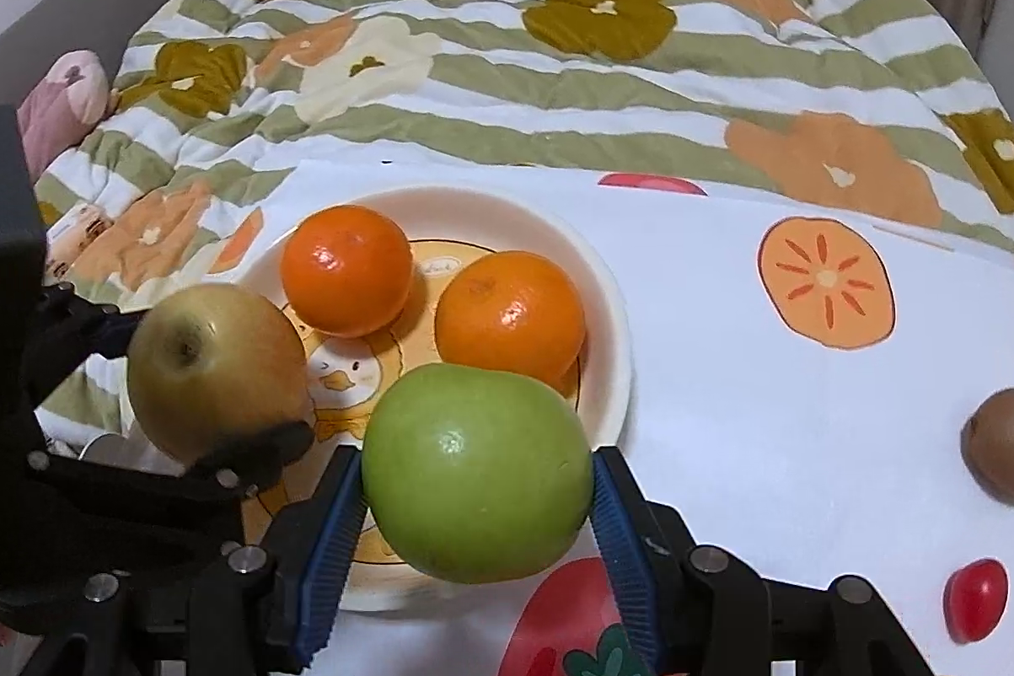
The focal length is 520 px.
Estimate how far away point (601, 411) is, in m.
0.175
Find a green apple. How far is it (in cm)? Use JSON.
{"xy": [478, 473], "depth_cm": 9.6}
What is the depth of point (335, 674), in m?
0.165
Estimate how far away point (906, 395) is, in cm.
17.5
